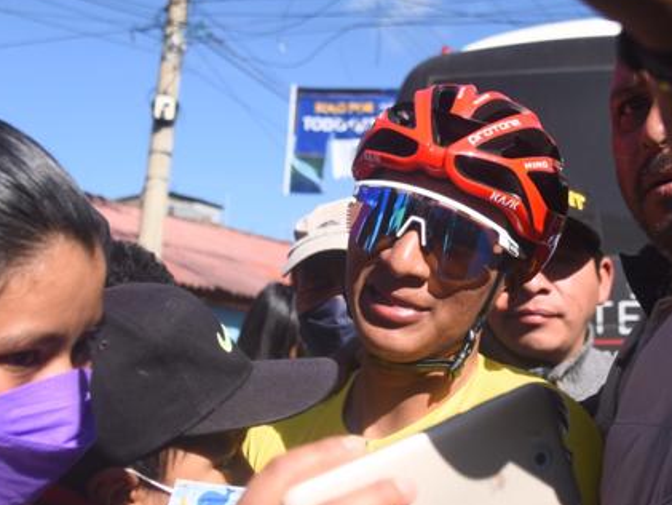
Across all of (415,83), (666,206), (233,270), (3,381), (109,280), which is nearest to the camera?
(3,381)

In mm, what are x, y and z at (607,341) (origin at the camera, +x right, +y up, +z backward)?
(1726, -556, -6410)

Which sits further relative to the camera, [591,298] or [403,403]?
[591,298]

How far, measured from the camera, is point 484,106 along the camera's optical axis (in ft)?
9.26

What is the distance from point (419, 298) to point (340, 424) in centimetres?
48

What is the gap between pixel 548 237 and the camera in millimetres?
2850

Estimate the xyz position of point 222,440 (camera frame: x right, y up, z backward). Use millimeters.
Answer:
(-287, -473, -2627)

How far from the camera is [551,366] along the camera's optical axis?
4639mm

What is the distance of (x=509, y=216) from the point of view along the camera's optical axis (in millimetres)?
2692

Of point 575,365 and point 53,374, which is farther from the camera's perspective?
point 575,365

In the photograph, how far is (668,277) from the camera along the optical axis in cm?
316

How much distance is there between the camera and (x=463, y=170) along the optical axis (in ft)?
8.77

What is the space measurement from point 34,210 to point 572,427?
4.46ft

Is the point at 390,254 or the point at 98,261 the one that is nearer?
the point at 98,261

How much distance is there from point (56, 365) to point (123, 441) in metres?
0.27

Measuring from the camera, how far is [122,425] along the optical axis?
89.8 inches

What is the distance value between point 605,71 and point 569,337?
2.83m

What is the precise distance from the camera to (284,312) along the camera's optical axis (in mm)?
6774

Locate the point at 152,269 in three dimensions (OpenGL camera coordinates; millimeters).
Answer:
(-778, -65, -4326)

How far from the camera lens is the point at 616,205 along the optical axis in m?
6.69

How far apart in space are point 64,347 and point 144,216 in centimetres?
1646

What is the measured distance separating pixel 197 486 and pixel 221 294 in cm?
2110

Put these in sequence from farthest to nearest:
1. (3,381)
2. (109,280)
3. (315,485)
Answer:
(109,280) → (3,381) → (315,485)
